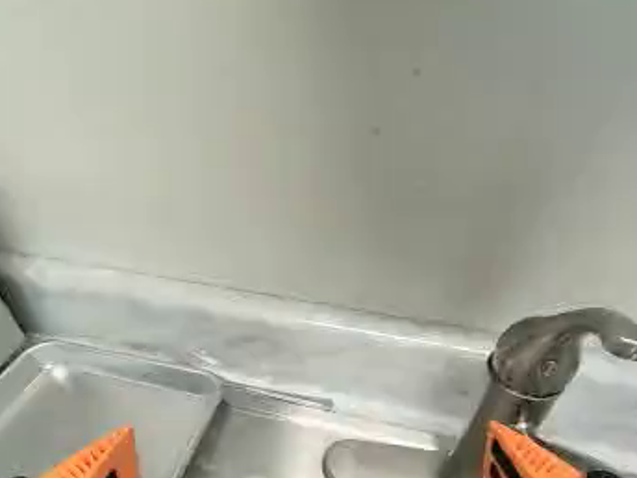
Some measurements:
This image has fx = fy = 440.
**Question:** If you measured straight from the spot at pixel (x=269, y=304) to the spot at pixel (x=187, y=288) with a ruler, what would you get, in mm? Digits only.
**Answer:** 86

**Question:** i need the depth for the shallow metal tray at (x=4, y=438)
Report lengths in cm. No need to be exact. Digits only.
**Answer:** 38

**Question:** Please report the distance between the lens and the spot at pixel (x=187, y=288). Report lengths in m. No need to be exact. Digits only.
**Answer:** 0.44

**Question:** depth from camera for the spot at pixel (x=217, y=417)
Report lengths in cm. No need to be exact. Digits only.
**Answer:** 41

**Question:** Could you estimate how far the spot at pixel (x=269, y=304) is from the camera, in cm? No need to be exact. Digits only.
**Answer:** 42

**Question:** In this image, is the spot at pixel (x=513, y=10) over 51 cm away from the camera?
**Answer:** no

